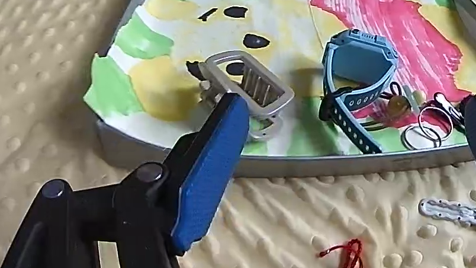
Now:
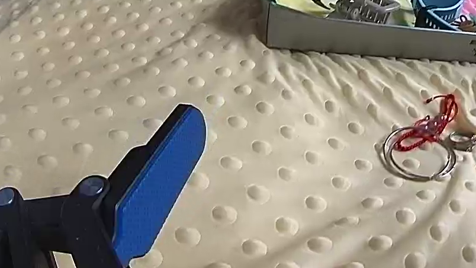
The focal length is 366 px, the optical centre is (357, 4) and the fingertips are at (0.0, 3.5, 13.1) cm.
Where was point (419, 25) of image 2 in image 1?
[324, 117]
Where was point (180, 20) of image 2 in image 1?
[18, 117]
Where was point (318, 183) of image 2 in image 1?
out of view
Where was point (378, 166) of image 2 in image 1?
out of view
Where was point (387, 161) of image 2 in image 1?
out of view
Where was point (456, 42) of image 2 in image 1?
[366, 162]
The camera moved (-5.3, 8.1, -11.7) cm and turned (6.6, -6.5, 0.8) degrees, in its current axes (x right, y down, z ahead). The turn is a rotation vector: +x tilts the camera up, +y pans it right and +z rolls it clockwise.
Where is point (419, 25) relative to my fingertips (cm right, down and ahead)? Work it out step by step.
Same point in image 1: (324, 117)
Lens distortion: small
With the camera's turn undone = (324, 117) rotated by (-6.6, 6.5, -0.8) degrees = (367, 165)
Disparity in y = 165 − 25 = 140 px
Pixels from centre = 165 − 4 = 161 px
Depth = (focal length × move down − pixels from centre × move ahead) ÷ disparity = (366 × 8.1 − 161 × (-11.7)) ÷ 140 = (2964.6 − (-1883.7)) ÷ 140 = 4848.3 ÷ 140 = 34.6 cm
Right of the camera = (x − centre x) × depth ÷ focal length = (419 − 357) × 34.6 ÷ 366 = 5.9 cm
Down from the camera = (y − centre y) × depth ÷ focal length = (25 − 4) × 34.6 ÷ 366 = 2.0 cm
From the fingertips = (right, down, depth) − fingertips = (5.9, 2.0, 34.6) − (0.0, 3.5, 13.1) = (5.9, -1.5, 21.5) cm
Is that point where the fingertips would close? no
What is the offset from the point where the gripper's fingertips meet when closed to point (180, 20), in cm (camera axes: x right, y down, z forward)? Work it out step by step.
Same point in image 1: (18, 117)
Lens distortion: too large to triangulate
Depth by eye ≈ 28.0 cm
Right of the camera ≈ -14.8 cm
Down from the camera ≈ 1.3 cm
From the fingertips = (right, down, depth) − fingertips = (-14.8, 1.3, 28.0) − (0.0, 3.5, 13.1) = (-14.8, -2.2, 14.9) cm
Is that point where the fingertips would close? no
